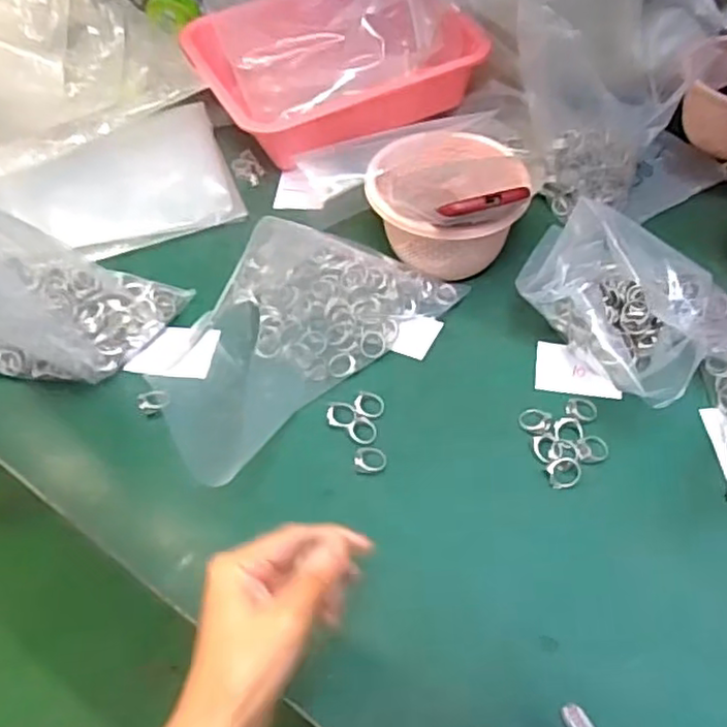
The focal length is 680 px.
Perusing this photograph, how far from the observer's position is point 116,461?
567mm

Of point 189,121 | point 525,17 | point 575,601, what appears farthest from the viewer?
point 189,121

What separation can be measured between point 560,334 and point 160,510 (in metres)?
0.371

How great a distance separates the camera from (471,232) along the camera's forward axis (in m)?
0.600

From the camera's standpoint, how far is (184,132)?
80.2 cm

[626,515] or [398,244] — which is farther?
[398,244]

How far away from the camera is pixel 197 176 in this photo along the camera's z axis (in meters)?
0.764

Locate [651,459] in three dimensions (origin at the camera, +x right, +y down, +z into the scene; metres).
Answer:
(0.234, 0.078, 0.527)

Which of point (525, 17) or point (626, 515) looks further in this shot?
point (525, 17)

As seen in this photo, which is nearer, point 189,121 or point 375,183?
point 375,183

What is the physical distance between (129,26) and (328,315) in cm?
44.7

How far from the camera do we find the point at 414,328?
63.3 cm

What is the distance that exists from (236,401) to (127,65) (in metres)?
0.441

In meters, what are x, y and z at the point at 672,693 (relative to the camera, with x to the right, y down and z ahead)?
(0.201, 0.216, 0.411)

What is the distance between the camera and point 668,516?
0.495 metres

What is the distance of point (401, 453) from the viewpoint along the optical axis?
545mm

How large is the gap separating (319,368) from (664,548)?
320 mm

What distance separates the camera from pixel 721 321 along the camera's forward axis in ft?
1.934

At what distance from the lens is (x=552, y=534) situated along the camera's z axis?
48.6cm

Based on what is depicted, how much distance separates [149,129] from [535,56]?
0.428 m

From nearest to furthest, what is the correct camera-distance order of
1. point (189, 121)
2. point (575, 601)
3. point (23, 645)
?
point (575, 601), point (189, 121), point (23, 645)

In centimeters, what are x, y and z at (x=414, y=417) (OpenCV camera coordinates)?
(4.4, 4.6, 56.8)

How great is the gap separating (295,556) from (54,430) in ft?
1.044
